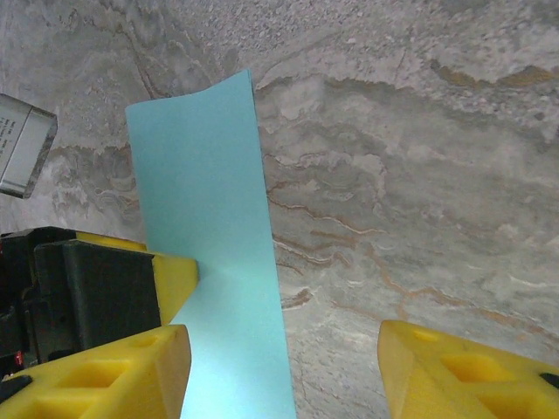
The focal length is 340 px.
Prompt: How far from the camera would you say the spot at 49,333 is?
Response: Depth: 14.1 centimeters.

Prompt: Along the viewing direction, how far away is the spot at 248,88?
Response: It's 16.6 centimeters away.

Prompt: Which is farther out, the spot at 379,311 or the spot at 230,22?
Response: The farther one is the spot at 230,22.

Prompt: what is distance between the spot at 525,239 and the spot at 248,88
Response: About 13.0 centimeters, straight-line.

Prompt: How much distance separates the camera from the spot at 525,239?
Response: 10.0 centimeters from the camera.

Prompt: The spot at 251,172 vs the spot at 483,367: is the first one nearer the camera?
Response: No

